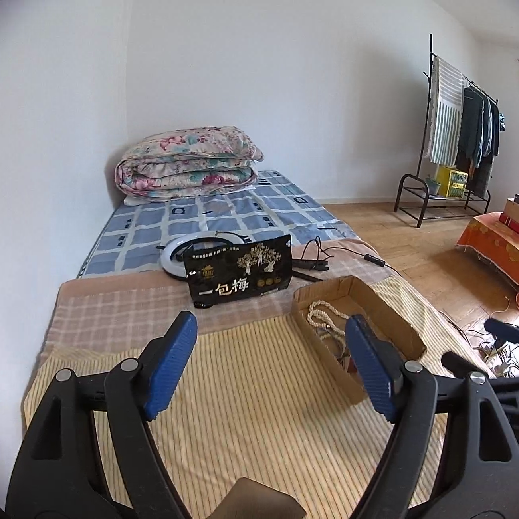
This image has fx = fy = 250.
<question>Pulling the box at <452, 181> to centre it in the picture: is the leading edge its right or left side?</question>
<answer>left</answer>
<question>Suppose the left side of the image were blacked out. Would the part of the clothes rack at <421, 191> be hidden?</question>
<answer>no</answer>
